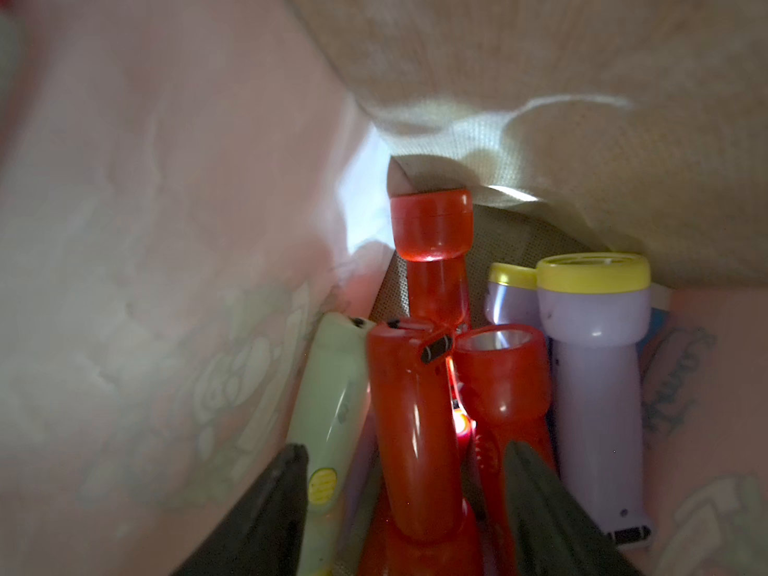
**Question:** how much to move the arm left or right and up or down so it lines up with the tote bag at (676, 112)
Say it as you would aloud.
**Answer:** right by five centimetres, up by eight centimetres

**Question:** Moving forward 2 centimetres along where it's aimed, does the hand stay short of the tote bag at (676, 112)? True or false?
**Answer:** false

